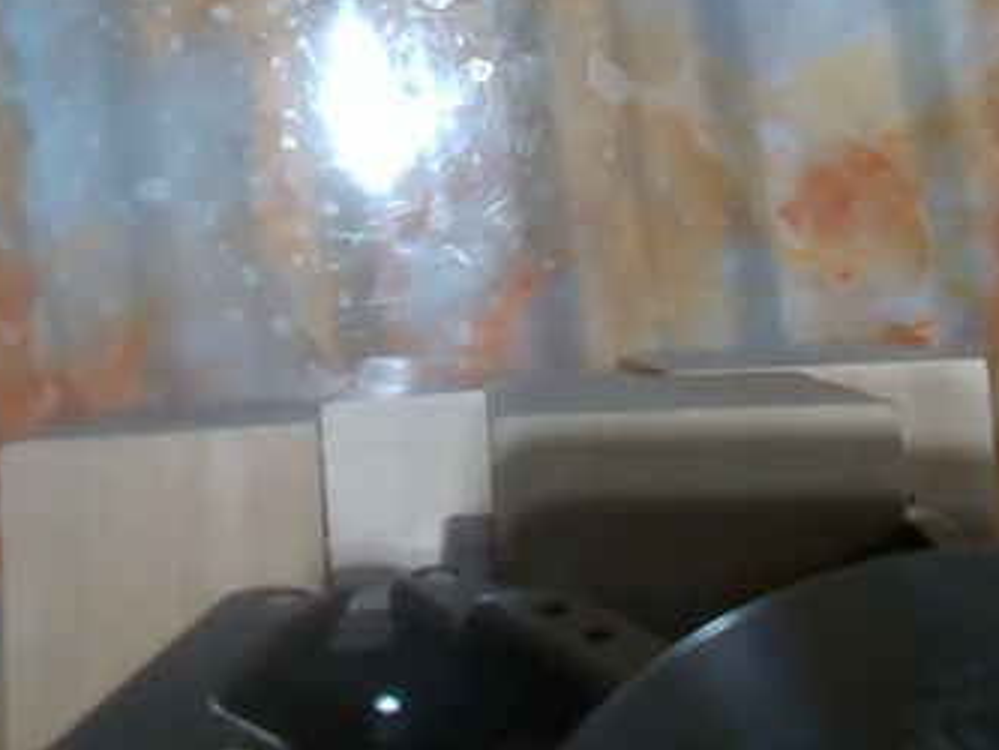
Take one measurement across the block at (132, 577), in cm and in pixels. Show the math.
True size ≈ 5.8 cm
Opposite edges: (4, 586), (321, 565)
Size in pixels = √((321 − 4)² + (586 − 565)²) = 318 px
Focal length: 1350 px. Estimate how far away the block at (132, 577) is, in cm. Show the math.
Depth = focal length × true size / size in pixels = 1350 × 5.8 / 318 = 24.6 cm
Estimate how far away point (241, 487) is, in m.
0.249
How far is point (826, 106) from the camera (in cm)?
31.0
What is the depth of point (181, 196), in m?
0.308
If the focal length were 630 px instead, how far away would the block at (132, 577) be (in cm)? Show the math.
Depth = focal length × true size / size in pixels = 630 × 5.8 / 318 = 11.5 cm
